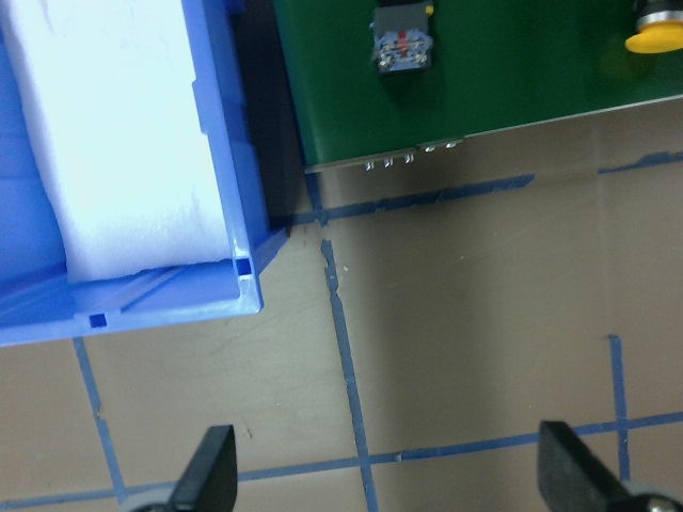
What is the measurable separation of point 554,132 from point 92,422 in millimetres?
493

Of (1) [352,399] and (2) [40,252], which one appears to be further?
(1) [352,399]

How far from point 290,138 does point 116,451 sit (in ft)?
1.122

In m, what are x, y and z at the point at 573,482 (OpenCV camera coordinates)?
(0.056, 0.055, 0.122)

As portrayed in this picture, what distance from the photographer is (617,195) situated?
1.365 ft

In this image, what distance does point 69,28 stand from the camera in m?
0.370

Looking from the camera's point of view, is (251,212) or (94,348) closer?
(251,212)

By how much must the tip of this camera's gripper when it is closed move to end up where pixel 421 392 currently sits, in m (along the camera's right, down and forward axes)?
(0.058, 0.066, 0.296)

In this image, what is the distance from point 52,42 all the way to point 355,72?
0.769 feet

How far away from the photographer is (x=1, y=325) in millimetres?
316

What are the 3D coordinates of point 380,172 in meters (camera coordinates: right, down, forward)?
(0.030, -0.072, 0.417)

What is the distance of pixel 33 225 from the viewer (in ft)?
1.253

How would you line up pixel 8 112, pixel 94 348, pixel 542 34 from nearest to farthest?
1. pixel 542 34
2. pixel 8 112
3. pixel 94 348

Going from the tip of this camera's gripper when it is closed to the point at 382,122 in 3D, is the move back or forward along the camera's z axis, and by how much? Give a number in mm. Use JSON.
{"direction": "forward", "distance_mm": 180}

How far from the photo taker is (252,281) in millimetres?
298

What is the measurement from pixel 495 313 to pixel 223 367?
252 millimetres

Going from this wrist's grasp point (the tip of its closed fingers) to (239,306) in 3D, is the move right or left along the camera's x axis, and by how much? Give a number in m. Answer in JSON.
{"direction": "left", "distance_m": 0.076}

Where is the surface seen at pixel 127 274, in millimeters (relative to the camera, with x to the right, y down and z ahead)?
(-178, 14, 407)

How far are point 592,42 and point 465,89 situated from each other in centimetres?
8.8

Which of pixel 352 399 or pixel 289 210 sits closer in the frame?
pixel 289 210

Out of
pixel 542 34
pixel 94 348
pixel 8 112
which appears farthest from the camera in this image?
pixel 94 348

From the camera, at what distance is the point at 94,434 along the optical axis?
47.3 cm

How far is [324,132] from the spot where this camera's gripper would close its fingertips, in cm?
23.4

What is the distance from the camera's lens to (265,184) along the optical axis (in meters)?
0.422

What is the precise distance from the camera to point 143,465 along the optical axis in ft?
1.571

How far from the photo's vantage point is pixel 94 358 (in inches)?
18.04

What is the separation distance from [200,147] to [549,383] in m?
0.365
